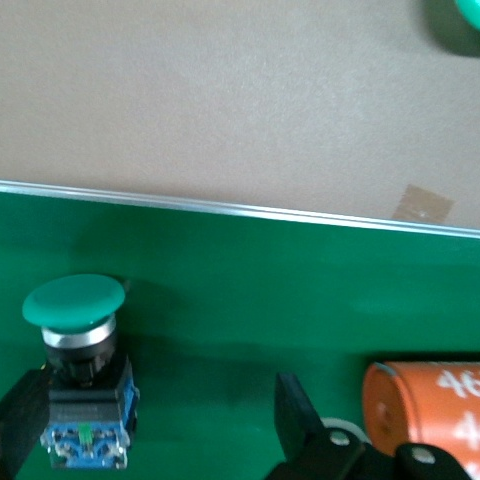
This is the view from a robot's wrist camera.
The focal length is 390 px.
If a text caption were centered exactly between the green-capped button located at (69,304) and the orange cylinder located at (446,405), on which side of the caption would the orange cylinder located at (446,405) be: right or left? right
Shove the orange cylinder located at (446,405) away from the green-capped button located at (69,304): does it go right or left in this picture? right
